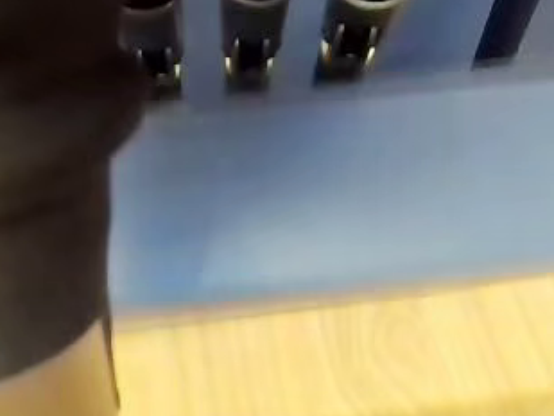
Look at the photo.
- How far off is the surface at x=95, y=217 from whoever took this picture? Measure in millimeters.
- Somewhere near 57 mm.
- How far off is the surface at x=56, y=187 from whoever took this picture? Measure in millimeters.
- Somewhere near 50 mm.
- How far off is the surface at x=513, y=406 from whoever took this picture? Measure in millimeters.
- Somewhere near 316 mm.
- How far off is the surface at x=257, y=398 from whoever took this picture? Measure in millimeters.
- Somewhere near 305 mm.
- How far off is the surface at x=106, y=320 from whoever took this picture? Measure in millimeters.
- Somewhere near 67 mm.
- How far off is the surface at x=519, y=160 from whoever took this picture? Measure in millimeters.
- Somewhere near 144 mm.
